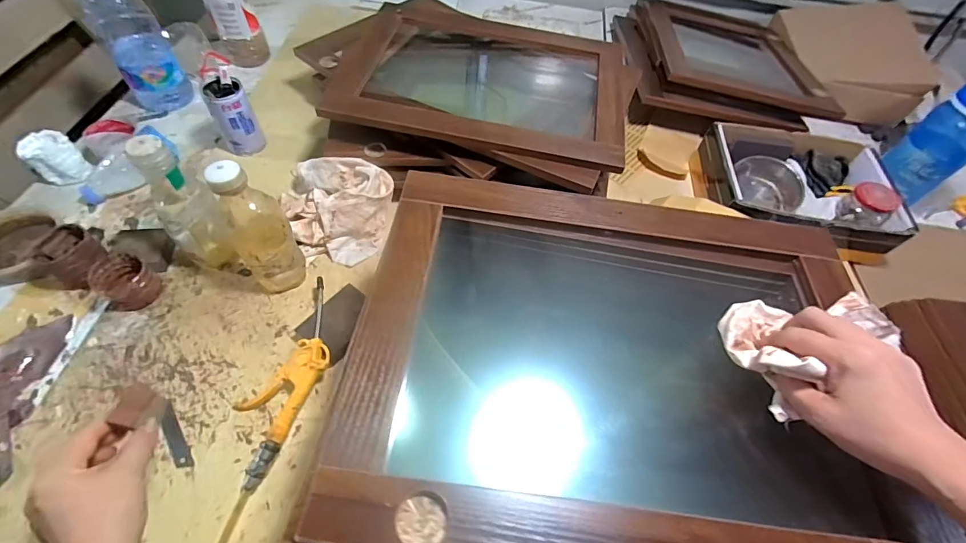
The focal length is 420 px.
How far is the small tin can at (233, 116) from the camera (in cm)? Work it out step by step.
Edge pixels: (217, 68), (257, 153)
True size ≈ 16.4 cm
Apparent size = sqrt((257 - 217)^2 + (153 - 68)^2) = 94 px
Distance from the camera = focal length * true size / apparent size = 420 * 16.4 / 94 = 73.3 cm
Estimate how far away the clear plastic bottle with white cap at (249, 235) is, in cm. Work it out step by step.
Edge pixels: (226, 159), (286, 291)
True size ≈ 18.9 cm
Apparent size = sqrt((286 - 226)^2 + (291 - 159)^2) = 145 px
Distance from the camera = focal length * true size / apparent size = 420 * 18.9 / 145 = 54.7 cm
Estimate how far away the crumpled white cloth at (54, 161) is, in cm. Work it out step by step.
Edge pixels: (28, 134), (82, 182)
True size ≈ 12.1 cm
Apparent size = sqrt((82 - 28)^2 + (182 - 134)^2) = 72 px
Distance from the camera = focal length * true size / apparent size = 420 * 12.1 / 72 = 70.6 cm
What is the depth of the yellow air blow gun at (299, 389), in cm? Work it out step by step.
Edge pixels: (321, 277), (243, 490)
True size ≈ 28.5 cm
Apparent size = sqrt((321 - 243)^2 + (490 - 277)^2) = 227 px
Distance from the camera = focal length * true size / apparent size = 420 * 28.5 / 227 = 52.7 cm
